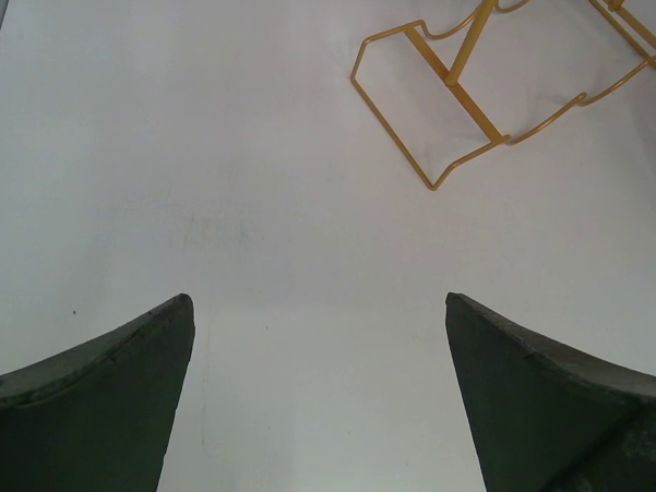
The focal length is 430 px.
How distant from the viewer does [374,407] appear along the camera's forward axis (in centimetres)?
33.5

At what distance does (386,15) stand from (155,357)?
485mm

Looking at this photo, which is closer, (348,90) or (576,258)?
(576,258)

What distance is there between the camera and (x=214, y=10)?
46.3 cm

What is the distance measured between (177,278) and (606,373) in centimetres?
33.0

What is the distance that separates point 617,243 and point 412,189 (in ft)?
0.680

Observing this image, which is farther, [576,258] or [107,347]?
[576,258]

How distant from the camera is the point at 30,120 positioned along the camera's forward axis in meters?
0.393

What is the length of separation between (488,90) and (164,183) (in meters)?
0.350

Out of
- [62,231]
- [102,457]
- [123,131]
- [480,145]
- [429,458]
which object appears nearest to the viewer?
[102,457]

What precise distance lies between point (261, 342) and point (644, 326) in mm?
344

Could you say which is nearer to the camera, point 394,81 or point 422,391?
point 422,391

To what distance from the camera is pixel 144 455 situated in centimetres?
10.6

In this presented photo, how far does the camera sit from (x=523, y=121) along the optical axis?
0.450 m

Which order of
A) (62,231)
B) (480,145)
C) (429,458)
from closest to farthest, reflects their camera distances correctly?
1. (429,458)
2. (62,231)
3. (480,145)

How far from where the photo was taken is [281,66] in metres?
0.444

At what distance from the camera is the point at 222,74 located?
1.421ft

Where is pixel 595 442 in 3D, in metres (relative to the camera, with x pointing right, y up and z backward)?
(0.043, -0.032, -0.068)

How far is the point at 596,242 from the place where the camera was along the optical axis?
40.8cm

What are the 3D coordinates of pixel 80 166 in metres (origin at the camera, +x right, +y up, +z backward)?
(-0.225, 0.072, -0.382)

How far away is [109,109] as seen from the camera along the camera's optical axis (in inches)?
15.97

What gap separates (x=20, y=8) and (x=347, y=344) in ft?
1.565

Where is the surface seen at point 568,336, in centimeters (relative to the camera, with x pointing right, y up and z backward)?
(21.2, -8.0, -37.2)
